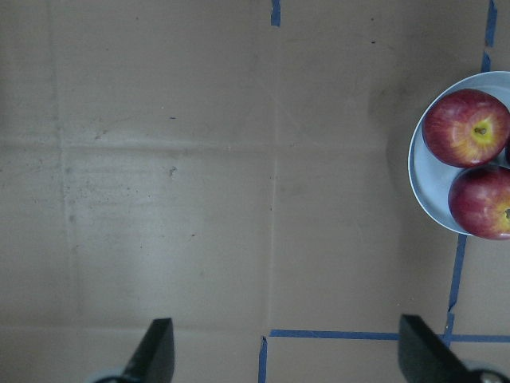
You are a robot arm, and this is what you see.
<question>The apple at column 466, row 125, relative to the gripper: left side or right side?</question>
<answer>right</answer>
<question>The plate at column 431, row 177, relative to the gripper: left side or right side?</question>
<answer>right</answer>
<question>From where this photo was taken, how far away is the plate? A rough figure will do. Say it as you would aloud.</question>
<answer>forty-three centimetres</answer>
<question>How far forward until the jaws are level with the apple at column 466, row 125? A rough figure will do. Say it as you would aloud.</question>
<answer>twenty-one centimetres</answer>
